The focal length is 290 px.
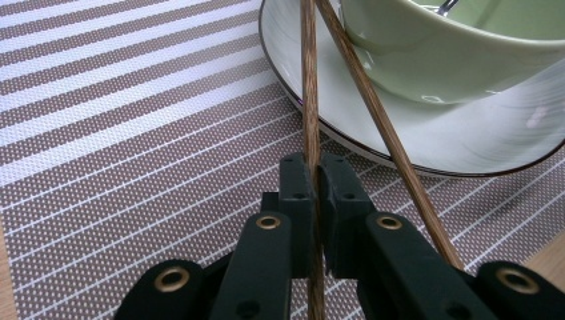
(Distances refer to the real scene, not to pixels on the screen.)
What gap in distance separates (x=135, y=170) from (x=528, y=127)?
20.8 cm

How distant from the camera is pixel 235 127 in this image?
0.160m

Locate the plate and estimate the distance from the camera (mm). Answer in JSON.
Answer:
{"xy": [467, 143], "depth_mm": 159}

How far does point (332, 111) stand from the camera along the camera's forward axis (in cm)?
16.3

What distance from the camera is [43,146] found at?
145 millimetres

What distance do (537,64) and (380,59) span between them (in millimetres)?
60

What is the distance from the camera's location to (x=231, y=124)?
0.528 ft

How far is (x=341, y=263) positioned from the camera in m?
0.068

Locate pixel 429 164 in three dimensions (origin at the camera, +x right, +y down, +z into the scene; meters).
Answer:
(0.073, 0.002, 0.144)

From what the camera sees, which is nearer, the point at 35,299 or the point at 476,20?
the point at 35,299

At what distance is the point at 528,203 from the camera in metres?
0.155

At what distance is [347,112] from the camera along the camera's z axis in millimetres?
166

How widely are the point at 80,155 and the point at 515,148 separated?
8.66 inches

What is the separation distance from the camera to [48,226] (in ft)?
0.420

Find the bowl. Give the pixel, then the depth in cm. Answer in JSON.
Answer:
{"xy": [460, 47], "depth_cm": 10.8}

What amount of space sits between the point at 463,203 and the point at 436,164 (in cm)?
2.8

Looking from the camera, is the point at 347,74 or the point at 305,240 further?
the point at 347,74

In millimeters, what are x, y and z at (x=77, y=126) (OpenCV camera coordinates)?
(-109, -18, 152)

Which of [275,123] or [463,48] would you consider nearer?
[463,48]
